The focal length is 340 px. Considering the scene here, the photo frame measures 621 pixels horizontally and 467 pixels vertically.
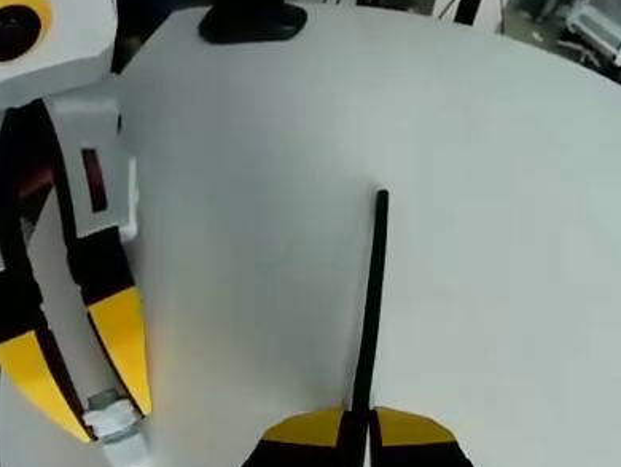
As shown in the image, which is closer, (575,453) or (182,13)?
(575,453)

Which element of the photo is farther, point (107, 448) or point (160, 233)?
point (160, 233)

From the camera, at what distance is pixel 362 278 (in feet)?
0.488

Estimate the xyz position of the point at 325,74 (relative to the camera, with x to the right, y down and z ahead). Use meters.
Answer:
(0.009, -0.121, 0.236)

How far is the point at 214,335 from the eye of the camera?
13.3 centimetres

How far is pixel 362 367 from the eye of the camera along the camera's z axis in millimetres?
124

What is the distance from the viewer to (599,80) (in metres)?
0.326

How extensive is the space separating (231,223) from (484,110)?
207mm

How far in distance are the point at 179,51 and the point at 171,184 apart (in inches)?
6.48

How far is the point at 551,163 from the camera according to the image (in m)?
0.202

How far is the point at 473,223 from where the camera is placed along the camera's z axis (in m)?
0.168

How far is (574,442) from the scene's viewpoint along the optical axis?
4.02 inches

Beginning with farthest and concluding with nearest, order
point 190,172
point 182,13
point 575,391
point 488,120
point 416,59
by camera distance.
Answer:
point 182,13 → point 416,59 → point 488,120 → point 190,172 → point 575,391

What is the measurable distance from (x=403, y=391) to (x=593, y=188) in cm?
22.0

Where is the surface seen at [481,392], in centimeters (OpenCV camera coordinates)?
(7.3, 6.9, 12.0)

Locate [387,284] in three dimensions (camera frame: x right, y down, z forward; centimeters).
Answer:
(3.5, 2.3, 14.8)

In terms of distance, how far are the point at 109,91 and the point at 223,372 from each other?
122 millimetres

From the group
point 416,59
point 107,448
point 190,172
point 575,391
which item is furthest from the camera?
point 416,59

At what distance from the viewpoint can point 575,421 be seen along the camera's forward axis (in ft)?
0.353

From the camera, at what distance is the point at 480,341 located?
13.3cm

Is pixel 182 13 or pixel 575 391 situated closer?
pixel 575 391

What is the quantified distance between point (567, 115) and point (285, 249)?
303mm

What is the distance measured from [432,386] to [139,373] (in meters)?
0.116
